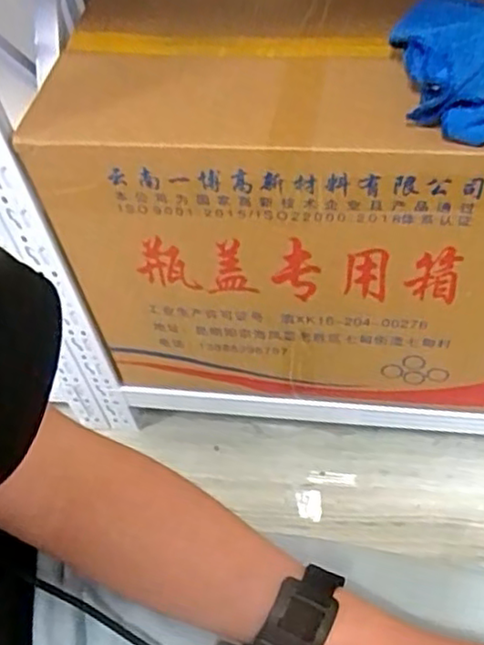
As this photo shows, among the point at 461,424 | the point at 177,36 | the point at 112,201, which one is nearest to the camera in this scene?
the point at 112,201

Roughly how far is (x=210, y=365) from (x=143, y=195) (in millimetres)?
315

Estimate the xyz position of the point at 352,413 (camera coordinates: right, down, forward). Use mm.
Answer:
(173, 142, 1040)

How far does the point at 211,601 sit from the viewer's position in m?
0.381

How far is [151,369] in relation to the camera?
104.7 centimetres

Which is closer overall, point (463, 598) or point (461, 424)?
point (463, 598)

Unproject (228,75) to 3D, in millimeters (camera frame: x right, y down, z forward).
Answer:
(-15, -286, 816)

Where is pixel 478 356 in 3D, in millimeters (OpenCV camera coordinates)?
(319, 46, 895)

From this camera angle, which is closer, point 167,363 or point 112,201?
point 112,201

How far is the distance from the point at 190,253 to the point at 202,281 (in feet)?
0.149

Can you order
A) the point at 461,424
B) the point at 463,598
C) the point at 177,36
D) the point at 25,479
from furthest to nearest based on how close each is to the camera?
the point at 461,424 > the point at 177,36 > the point at 463,598 > the point at 25,479

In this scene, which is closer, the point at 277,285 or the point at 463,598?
the point at 463,598

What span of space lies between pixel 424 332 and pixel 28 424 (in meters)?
0.593

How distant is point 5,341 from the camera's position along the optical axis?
38.8 centimetres

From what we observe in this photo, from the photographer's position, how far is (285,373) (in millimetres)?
988

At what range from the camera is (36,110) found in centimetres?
78.9

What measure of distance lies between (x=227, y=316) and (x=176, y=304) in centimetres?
7.0

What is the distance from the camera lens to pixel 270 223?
766 mm

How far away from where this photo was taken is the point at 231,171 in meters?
0.721

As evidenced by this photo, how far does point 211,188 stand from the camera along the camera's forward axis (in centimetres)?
74.4

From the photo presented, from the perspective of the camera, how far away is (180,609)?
15.46 inches

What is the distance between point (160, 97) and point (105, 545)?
1.836 ft
